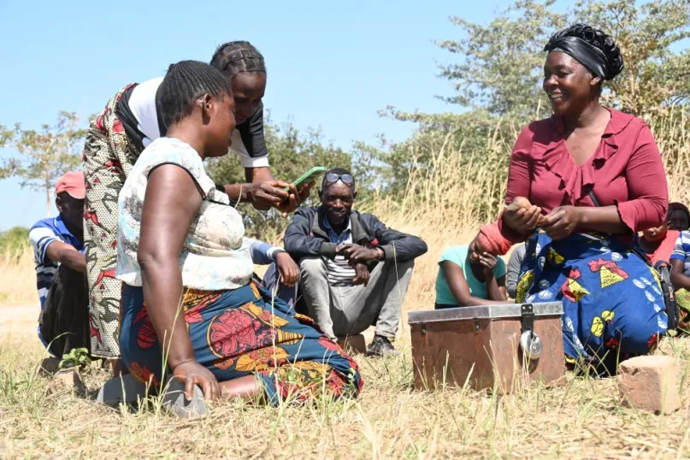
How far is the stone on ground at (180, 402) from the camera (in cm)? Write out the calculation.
Opposite edges: (163, 392), (207, 408)
Physical span ≈ 16.2 cm
Span in the image = sqrt((207 - 163)^2 + (408 - 392)^2) = 47 px
Focal length ≈ 820 px
Depth = focal length * physical span / span in the image = 820 * 16.2 / 47 = 282.6 cm
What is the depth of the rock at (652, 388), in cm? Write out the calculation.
Opposite edges: (617, 382), (678, 382)
Physical span ≈ 20.8 cm
Span in the image = 678 - 617 = 61 px
Depth = focal length * physical span / span in the image = 820 * 20.8 / 61 = 279.6 cm
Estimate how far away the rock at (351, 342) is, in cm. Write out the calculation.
Opposite edges: (337, 342), (365, 342)
Physical span ≈ 20.9 cm
Span in the image = 365 - 337 = 28 px
Depth = focal length * physical span / span in the image = 820 * 20.9 / 28 = 612.1 cm
